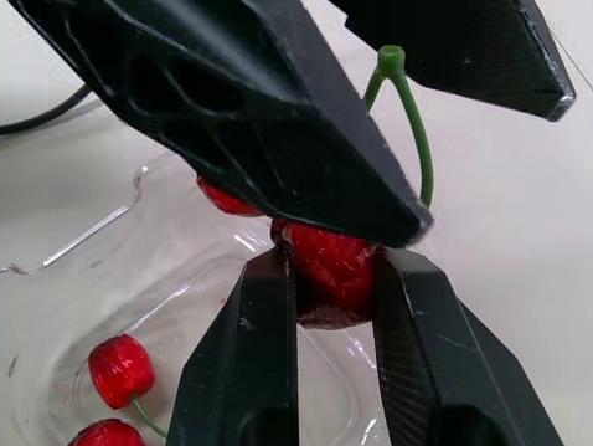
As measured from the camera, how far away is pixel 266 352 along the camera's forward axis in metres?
0.064

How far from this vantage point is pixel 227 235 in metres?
0.254

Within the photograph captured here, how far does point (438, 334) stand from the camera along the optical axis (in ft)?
0.214

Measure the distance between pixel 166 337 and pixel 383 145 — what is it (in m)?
0.201

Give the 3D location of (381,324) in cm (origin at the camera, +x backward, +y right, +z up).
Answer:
(-8.4, 1.5, -1.8)

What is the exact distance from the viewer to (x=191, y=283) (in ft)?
0.802

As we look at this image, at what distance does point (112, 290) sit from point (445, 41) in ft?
0.665

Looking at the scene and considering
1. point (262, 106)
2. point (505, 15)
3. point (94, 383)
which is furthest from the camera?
point (94, 383)

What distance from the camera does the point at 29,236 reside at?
248 mm

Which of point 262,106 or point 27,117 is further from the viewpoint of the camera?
point 27,117

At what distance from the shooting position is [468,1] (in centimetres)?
8.7

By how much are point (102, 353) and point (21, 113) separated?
155 mm

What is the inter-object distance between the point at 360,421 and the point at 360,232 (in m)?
0.184

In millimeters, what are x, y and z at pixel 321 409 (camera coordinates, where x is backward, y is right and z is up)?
(-224, 12, -86)

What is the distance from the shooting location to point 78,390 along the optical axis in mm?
222

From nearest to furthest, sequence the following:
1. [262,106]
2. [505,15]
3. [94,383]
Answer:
[262,106]
[505,15]
[94,383]

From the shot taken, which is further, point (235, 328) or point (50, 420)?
point (50, 420)

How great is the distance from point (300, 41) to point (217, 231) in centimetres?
20.5

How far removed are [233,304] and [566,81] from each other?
0.220 feet

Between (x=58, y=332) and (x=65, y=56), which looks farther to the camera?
(x=58, y=332)

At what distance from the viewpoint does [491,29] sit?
8.6 centimetres

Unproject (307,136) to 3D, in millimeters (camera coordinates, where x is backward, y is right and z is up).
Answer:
(-56, 1, 10)

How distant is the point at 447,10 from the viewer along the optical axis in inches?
3.57
